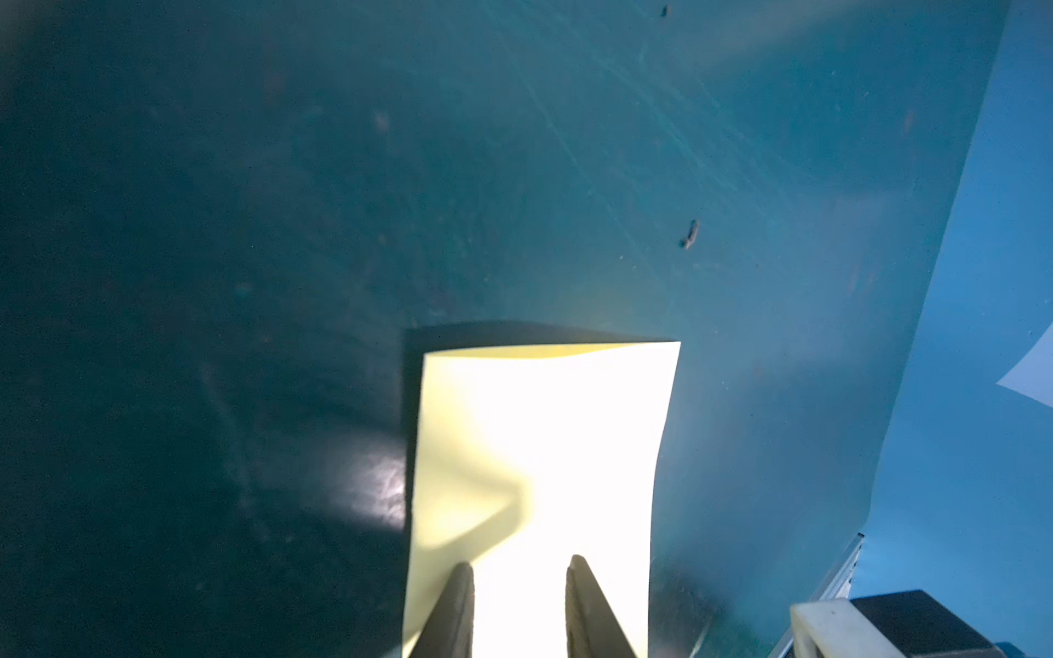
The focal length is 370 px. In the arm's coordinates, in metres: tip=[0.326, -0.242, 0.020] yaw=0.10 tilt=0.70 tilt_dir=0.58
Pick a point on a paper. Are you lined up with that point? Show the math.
Paper: pixel (543, 421)
Where the gripper would land if it went straight down: (501, 543)
Gap right in the picture ≈ 0.012 m
Gap up in the picture ≈ 0.030 m
Picture right, in the arm's axes = (cos(yaw), sin(yaw)) = (cos(0.10), sin(0.10)) = (0.995, 0.100)
Picture up, in the arm's axes = (-sin(yaw), cos(yaw)) = (-0.100, 0.995)
Move = gap right × picture right + gap up × picture up = 0.012 × (0.995, 0.100) + 0.030 × (-0.100, 0.995) = (0.009, 0.031) m
Goal = tip + move = (0.326, -0.242) + (0.009, 0.031) = (0.335, -0.211) m
Distance to move = √(0.009² + 0.031²) = 0.032 m
Lined up (within 0.02 m)? 0.032 ≥ 0.02, so no
